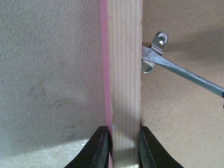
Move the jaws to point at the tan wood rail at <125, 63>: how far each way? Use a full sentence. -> Aligning the claw with the tan wood rail at <125, 63> in the gripper's own frame takes 0.0 cm to the right and 4.8 cm up.
